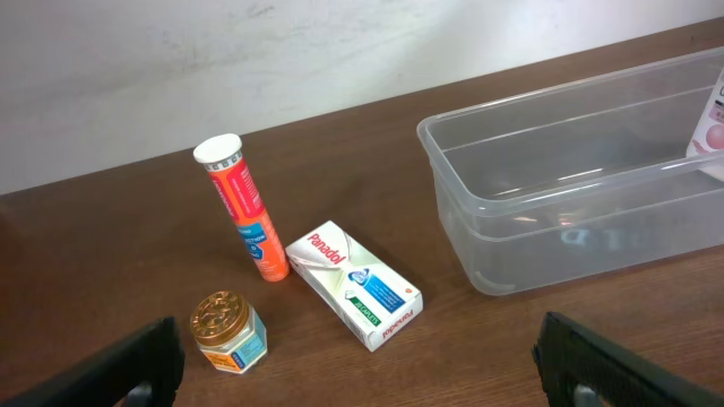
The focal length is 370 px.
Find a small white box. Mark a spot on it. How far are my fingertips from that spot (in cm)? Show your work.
Where the fingertips would meet: pixel (359, 334), depth ≈ 9.5 cm
Small white box: pixel (373, 299), depth ≈ 26.7 cm
Forward = object depth - fingertip depth = 26.7 - 9.5 = 17.2 cm
Right of the fingertips ≈ 0.9 cm
Down from the fingertips ≈ 3.5 cm
Distance = sqrt(forward^2 + right^2 + down^2) = sqrt(17.2^2 + 0.9^2 + 3.5^2) = 17.6 cm
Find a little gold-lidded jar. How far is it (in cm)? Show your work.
Location: (227, 327)
Edges: (202, 301), (256, 362)
Span in pixels = sqrt((256 - 202)^2 + (362 - 301)^2) = 81 px
True span ≈ 5.8 cm
Depth = focal length * true span / span in pixels = 370 * 5.8 / 81 = 26.5 cm
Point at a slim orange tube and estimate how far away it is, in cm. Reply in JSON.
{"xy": [217, 153], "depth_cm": 25.5}
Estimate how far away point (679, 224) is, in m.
0.246
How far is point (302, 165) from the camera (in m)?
0.485
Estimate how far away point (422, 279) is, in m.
0.304
